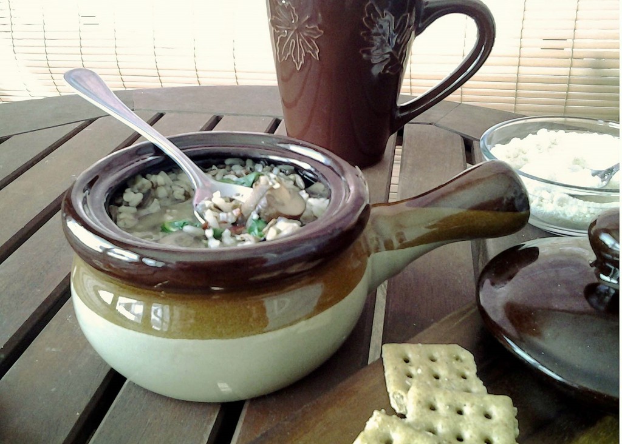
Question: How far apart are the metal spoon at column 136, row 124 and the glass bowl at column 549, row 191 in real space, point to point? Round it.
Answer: approx. 8 in

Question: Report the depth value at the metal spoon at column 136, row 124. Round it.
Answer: approx. 15 in

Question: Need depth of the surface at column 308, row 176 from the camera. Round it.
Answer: approx. 14 in

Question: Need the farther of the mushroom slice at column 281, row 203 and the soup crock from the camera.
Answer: the mushroom slice

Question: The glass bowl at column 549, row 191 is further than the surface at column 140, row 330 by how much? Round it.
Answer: approx. 5 in

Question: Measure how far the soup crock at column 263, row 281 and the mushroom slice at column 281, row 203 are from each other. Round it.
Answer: approx. 2 in

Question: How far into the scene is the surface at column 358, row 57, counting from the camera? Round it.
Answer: approx. 17 in

